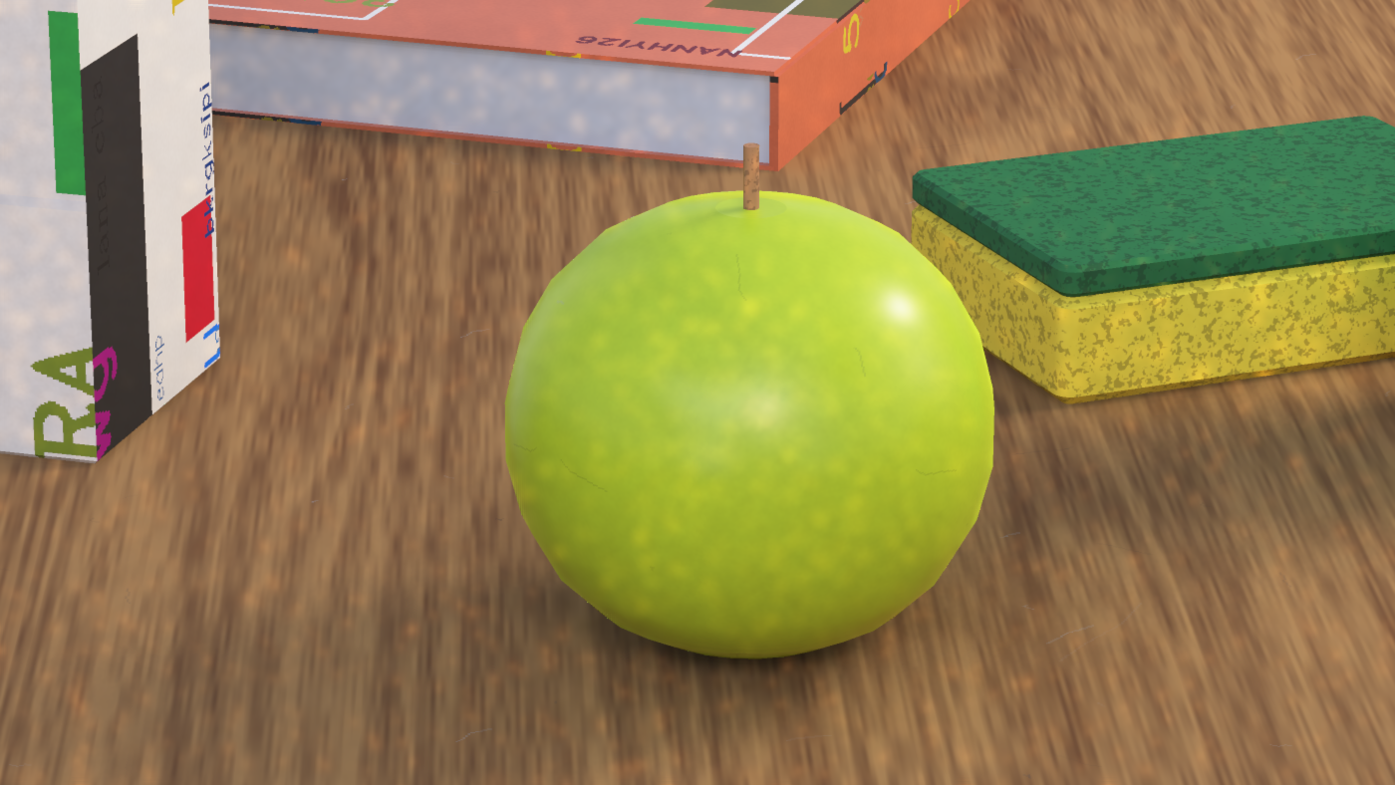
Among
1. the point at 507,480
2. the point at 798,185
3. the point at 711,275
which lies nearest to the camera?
the point at 711,275

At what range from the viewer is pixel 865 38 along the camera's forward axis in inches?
41.63

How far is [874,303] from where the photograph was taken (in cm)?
72.4

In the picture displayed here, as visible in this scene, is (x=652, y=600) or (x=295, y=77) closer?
(x=652, y=600)

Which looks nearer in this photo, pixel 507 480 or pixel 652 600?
pixel 652 600

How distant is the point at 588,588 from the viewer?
73.8 cm

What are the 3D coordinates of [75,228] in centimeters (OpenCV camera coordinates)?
(-10.8, -2.8, 82.2)

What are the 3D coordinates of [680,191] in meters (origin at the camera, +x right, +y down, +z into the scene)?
(-0.004, -0.042, 0.992)

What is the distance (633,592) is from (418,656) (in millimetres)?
44

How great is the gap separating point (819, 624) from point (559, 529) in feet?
0.140

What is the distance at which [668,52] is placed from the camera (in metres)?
1.013

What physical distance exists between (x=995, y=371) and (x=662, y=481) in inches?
7.08

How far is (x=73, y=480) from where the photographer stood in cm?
82.9

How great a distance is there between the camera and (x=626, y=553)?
0.725m

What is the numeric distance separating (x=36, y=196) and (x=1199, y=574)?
21.1cm

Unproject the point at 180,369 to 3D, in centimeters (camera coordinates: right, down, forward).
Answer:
(-9.5, -0.4, 87.0)

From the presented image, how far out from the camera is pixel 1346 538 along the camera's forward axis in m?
0.804

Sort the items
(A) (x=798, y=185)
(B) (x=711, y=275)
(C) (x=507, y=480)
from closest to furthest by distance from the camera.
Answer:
(B) (x=711, y=275), (C) (x=507, y=480), (A) (x=798, y=185)

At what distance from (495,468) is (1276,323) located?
0.496ft

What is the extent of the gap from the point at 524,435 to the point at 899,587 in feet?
0.206

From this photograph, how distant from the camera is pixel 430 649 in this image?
757mm

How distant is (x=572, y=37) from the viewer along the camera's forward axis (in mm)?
1024

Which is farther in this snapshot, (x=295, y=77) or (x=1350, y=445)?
(x=295, y=77)
